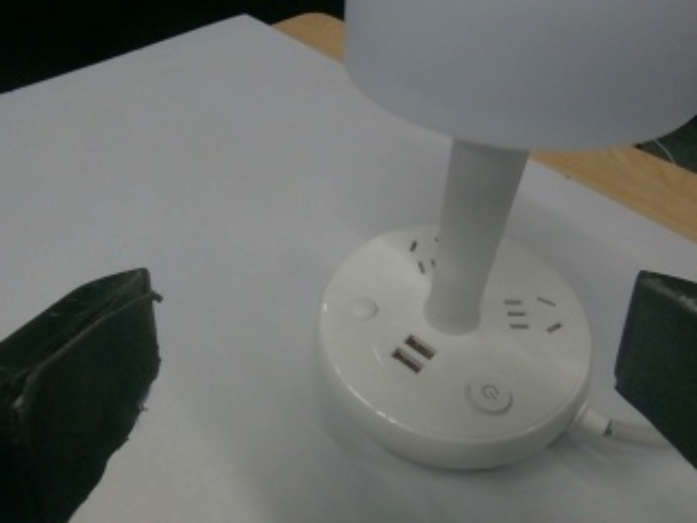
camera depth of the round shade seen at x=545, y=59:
3 inches
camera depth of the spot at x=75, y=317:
3 inches
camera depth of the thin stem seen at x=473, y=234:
6 inches
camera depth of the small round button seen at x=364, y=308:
8 inches
